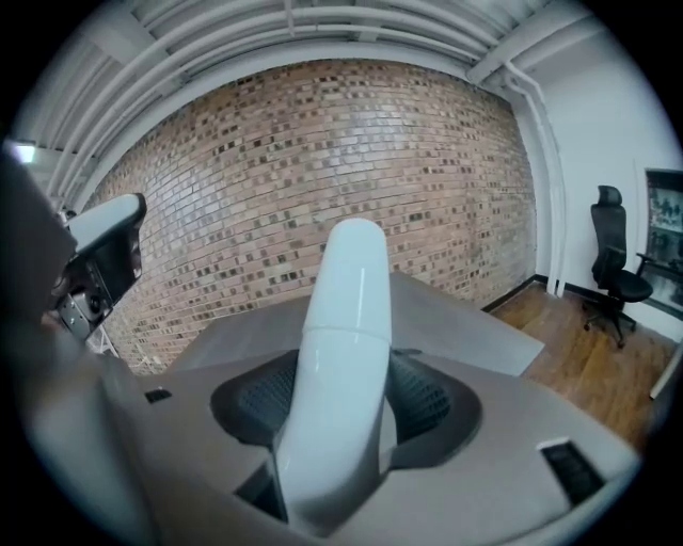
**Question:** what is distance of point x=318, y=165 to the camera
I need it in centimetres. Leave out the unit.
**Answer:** 83.9

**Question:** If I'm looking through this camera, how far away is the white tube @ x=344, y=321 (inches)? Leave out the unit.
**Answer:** 3.8

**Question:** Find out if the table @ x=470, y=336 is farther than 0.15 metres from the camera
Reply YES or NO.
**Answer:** YES

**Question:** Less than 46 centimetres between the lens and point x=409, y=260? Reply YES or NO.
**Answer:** NO

